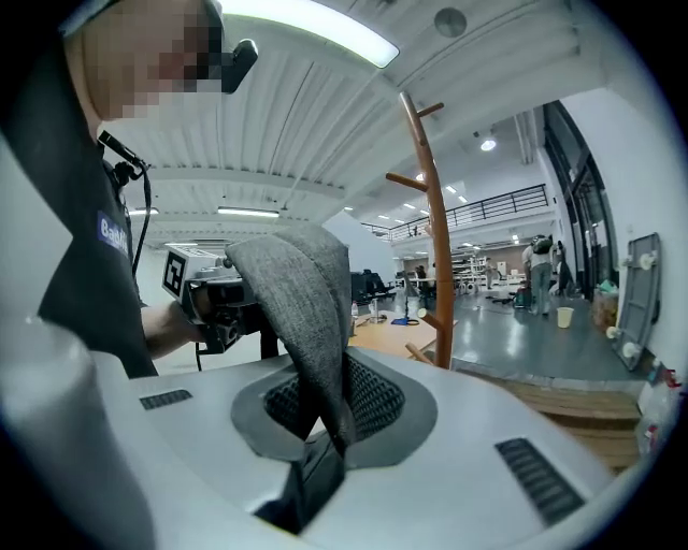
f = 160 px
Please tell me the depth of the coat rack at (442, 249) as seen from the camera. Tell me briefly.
Roughly 0.27 meters from the viewpoint.

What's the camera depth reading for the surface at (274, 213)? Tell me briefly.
The camera is 3.03 meters from the surface at (274, 213).

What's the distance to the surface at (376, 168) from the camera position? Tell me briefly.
It's roughly 2.19 meters from the lens.

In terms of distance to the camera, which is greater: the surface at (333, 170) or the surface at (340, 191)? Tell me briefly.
The more distant is the surface at (340, 191).

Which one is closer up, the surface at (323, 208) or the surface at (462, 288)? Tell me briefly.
Pretty sure it's the surface at (323, 208).

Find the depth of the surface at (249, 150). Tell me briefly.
Estimated at 1.64 meters.

